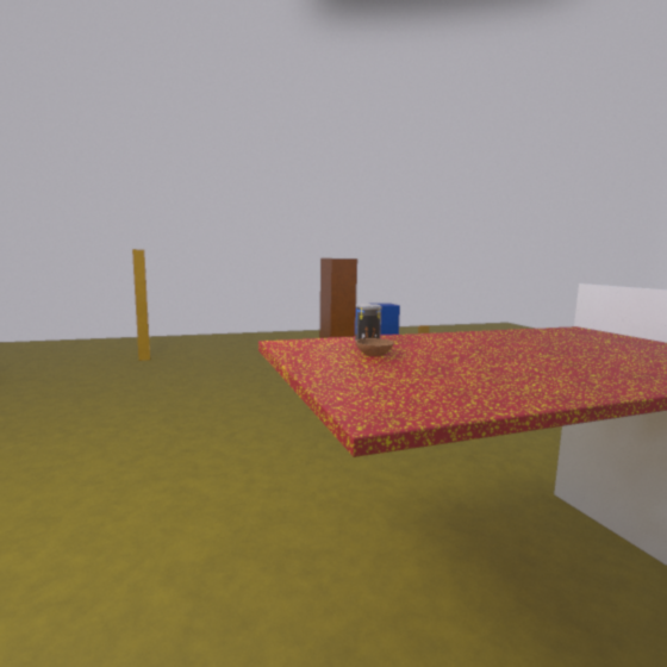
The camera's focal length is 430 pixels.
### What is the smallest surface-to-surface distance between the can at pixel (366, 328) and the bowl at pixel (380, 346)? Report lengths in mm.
84

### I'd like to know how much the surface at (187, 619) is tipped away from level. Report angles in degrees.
0

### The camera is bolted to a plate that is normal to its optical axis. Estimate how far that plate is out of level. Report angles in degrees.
80

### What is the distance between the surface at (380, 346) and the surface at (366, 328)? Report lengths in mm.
184

